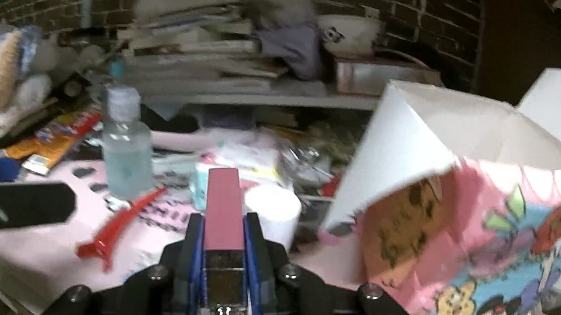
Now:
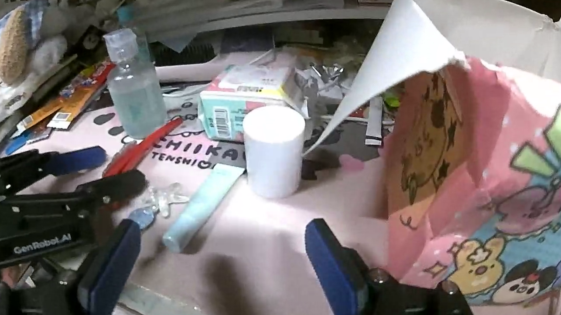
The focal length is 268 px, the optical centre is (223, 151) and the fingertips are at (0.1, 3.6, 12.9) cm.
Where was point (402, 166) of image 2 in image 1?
[381, 239]
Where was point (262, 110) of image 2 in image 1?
[261, 188]
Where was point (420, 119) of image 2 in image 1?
[396, 200]
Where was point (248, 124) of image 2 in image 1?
[251, 201]
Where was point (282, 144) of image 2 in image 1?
[284, 222]
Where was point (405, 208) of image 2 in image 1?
[386, 272]
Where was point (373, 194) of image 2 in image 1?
[352, 263]
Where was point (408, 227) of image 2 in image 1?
[390, 287]
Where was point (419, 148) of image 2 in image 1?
[397, 223]
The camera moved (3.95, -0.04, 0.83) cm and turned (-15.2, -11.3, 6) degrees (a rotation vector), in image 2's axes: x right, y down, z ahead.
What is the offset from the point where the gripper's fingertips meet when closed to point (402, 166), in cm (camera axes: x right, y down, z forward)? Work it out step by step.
Match in image 1: (381, 239)
Lens distortion: too large to triangulate
Depth: about 14.4 cm
Right of the camera: about 11.5 cm
Down from the camera: about 1.0 cm
From the fingertips = (right, down, depth) - fingertips = (11.5, 1.0, 14.4) - (0.1, 3.6, 12.9) = (11.4, -2.6, 1.5) cm
If I closed now, would that point be between the fingertips? no
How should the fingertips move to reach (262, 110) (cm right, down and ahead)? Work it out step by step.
Match in image 1: (261, 188)
Lens distortion: small
Without the rotation = (261, 188) rotated by (15.2, 11.3, -6) degrees = (318, 109)
Disparity in x = 318 - 262 = 56 px
Pixels from centre = 318 - 223 = 95 px
Depth = (focal length * move right - pixels from centre * move ahead) / disparity = (268 * 3.95 - 95 * 0.83) / 56 = (1058.6 - 78.85) / 56 = 979.75 / 56 = 17.5 cm
Right of the camera = (x - centre x) * depth / focal length = (262 - 223) * 17.5 / 268 = 2.5 cm
Down from the camera = (y - centre y) * depth / focal length = (110 - 151) * 17.5 / 268 = -2.7 cm
From the fingertips = (right, down, depth) - fingertips = (2.5, -2.7, 17.5) - (0.1, 3.6, 12.9) = (2.4, -6.3, 4.6) cm
If I closed now, would that point be between the fingertips? no
